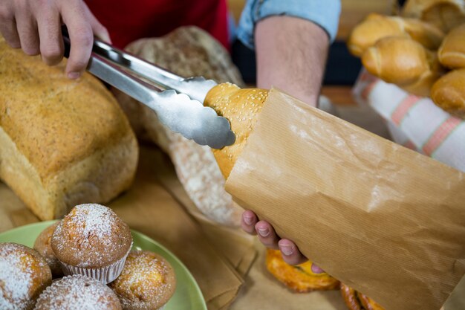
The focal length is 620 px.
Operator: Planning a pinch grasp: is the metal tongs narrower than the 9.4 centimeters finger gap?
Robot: yes
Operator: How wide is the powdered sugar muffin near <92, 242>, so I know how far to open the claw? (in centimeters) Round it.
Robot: approximately 7 centimeters
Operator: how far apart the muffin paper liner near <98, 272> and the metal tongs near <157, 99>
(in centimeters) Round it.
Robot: approximately 17 centimeters
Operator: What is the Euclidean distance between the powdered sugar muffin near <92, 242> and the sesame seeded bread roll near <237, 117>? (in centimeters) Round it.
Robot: approximately 18 centimeters
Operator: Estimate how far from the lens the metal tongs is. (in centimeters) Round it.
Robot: approximately 60 centimeters
